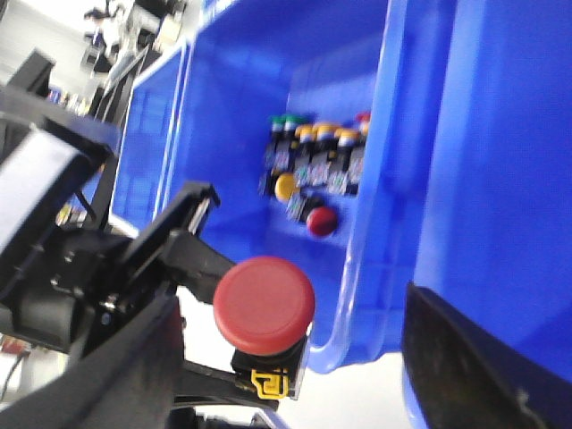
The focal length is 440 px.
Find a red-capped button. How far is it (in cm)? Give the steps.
Location: (263, 303)
Edges: (214, 306), (314, 306)
Size in pixels = 314 − 214 = 100 px
Physical size ≈ 3.9 cm
Distance from the camera = focal length × physical size ÷ size in pixels = 440 × 3.9 ÷ 100 = 17.2 cm
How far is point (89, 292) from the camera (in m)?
0.197
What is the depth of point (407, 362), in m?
0.115
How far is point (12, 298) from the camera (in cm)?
19.5
